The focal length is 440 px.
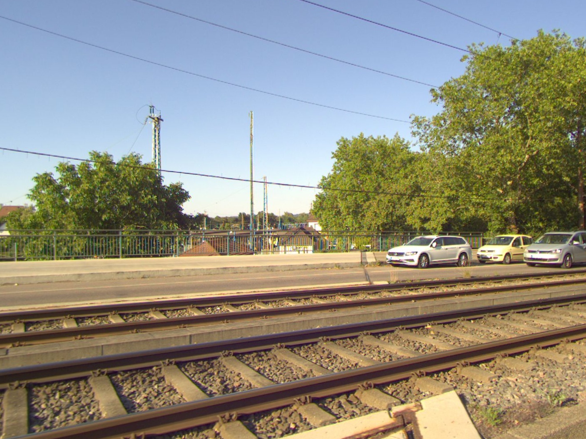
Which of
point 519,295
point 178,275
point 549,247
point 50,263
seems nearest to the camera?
point 519,295

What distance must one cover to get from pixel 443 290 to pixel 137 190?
17.1 meters

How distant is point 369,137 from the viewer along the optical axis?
67544 mm

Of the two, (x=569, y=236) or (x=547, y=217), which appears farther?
(x=547, y=217)

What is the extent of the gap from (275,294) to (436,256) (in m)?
13.7

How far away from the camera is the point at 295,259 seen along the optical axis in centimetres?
1857

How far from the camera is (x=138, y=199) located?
2349 centimetres

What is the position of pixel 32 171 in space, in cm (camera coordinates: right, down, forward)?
(-1357, -242, 2225)

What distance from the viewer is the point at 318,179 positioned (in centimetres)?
7177

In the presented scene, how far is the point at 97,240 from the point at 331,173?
46.9 meters

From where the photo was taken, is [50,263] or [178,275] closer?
[178,275]

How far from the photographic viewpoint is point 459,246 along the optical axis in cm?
2136

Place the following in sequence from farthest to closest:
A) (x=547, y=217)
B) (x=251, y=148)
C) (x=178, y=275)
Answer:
1. (x=251, y=148)
2. (x=547, y=217)
3. (x=178, y=275)

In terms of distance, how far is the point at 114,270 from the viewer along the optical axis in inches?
573

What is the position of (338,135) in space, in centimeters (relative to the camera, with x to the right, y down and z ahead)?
(682, -1219, 6653)

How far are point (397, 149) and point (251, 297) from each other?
5808 centimetres

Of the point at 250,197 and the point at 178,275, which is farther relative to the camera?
the point at 250,197

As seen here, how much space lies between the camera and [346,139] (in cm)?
6450

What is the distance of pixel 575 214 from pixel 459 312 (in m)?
41.4

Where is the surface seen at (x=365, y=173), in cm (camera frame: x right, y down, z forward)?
(1011, -621, 6216)

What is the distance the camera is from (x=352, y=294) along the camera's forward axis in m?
7.89

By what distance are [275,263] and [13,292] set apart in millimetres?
9991

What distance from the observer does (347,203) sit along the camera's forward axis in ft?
201
